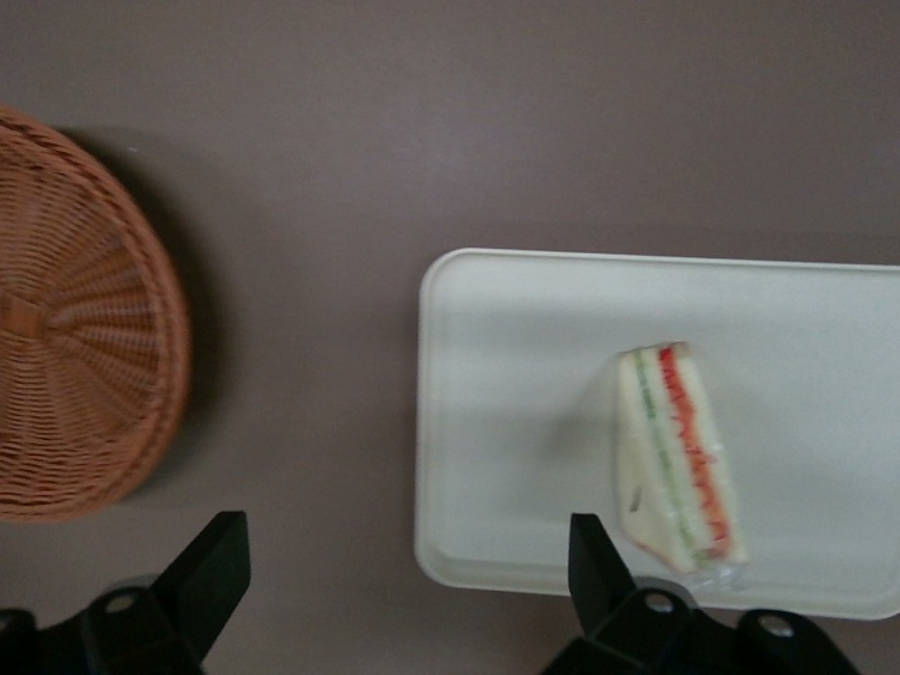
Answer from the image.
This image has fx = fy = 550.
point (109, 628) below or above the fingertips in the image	below
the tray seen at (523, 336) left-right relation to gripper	right
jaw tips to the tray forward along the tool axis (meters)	0.23
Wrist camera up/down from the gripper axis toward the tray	up
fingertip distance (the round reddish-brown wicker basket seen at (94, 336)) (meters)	0.35
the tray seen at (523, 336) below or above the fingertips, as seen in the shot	above
